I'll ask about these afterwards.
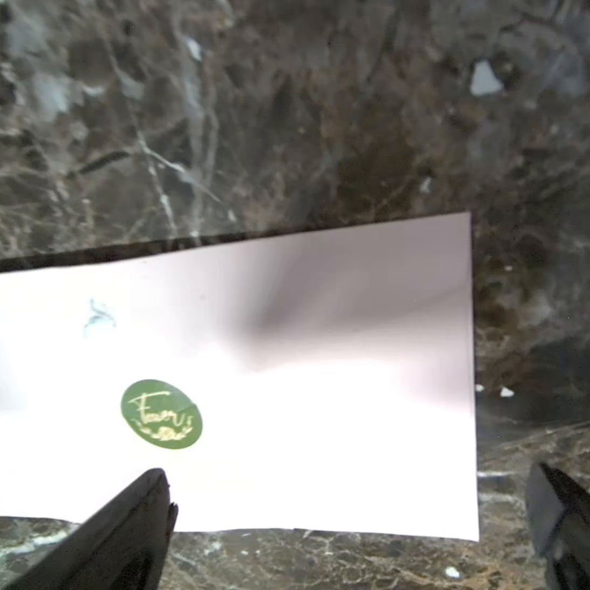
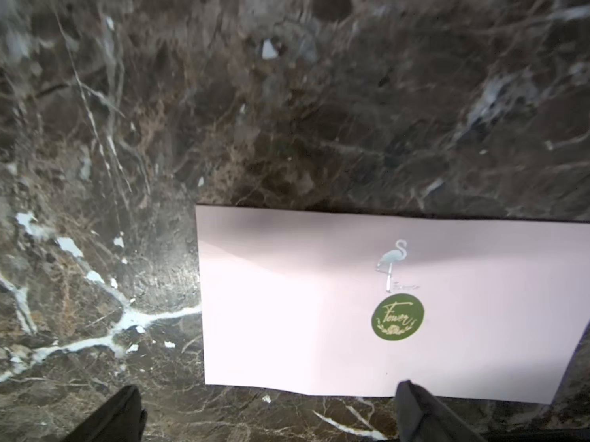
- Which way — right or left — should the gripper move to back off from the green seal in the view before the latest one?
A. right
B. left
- A.
